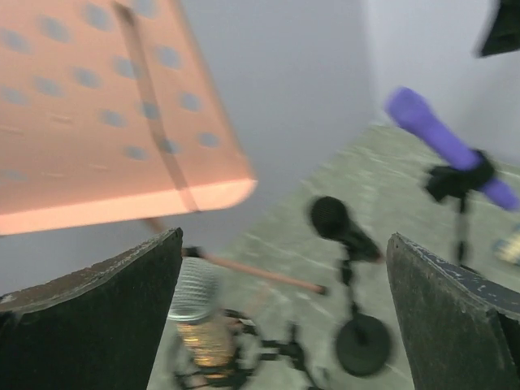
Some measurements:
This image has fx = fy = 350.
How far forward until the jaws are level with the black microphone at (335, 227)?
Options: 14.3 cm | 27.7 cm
14.3 cm
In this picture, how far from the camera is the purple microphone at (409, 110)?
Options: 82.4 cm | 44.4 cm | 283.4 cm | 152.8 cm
44.4 cm
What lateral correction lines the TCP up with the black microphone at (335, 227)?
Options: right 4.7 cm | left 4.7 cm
right 4.7 cm
